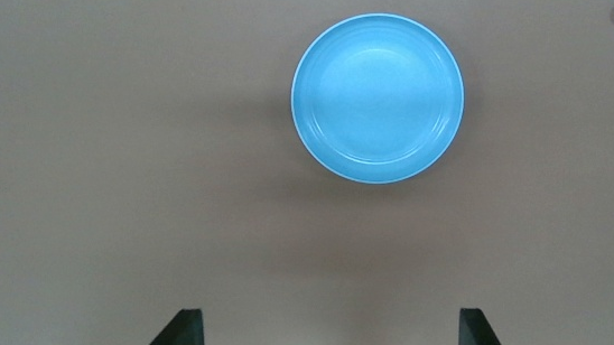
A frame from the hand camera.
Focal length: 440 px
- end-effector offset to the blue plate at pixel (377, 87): 0.03m right, 0.11m up and 0.36m forward.
